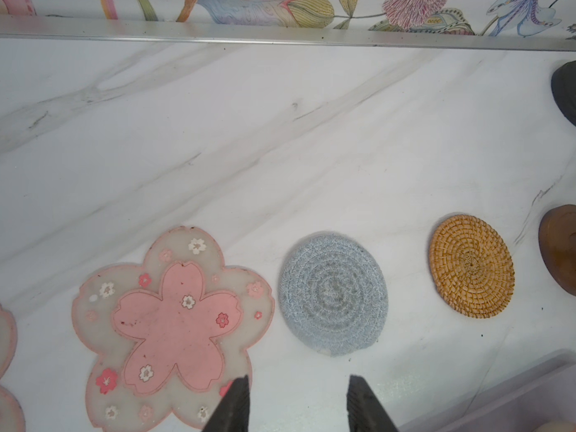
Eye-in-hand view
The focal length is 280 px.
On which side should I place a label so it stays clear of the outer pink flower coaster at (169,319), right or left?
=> right
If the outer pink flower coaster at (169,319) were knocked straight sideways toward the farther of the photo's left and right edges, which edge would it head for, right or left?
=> right
